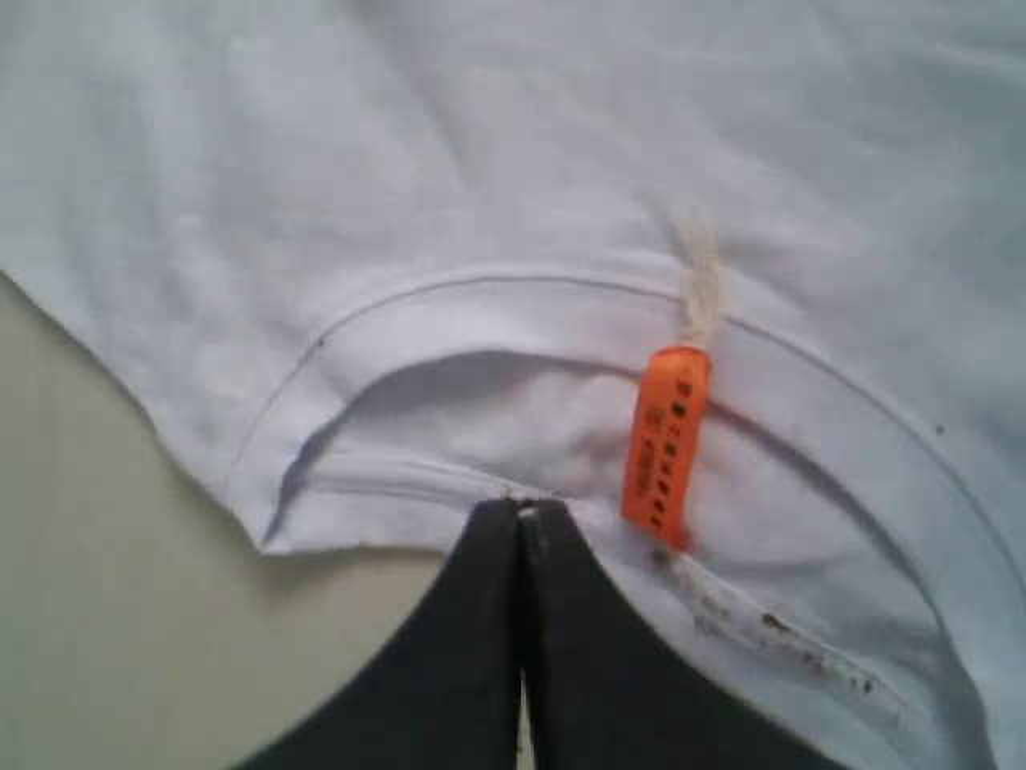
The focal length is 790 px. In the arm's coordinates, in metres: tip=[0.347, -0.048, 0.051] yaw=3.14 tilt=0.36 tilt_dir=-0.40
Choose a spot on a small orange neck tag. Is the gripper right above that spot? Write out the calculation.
Small orange neck tag: at (675, 384)
Spot straight below the gripper: (615, 423)
Gap right in the image ≈ 0.016 m
Gap up in the image ≈ 0.015 m
Image right, in the arm's axes = (cos(yaw), sin(yaw)) = (cos(3.14), sin(3.14)) = (-1.000, 0.002)
Image up, in the arm's axes = (-sin(yaw), cos(yaw)) = (-0.002, -1.000)
Move = gap right × image right + gap up × image up = 0.016 × (-1.000, 0.002) + 0.015 × (-0.002, -1.000) = (-0.016, -0.015) m
New position = tip + move = (0.347, -0.048) + (-0.016, -0.015) = (0.331, -0.063) m
Distance to move = √((-0.016)² + (-0.015)²) = 0.022 m
Lined up (within 0.02 m)? 0.022 ≥ 0.02, so no
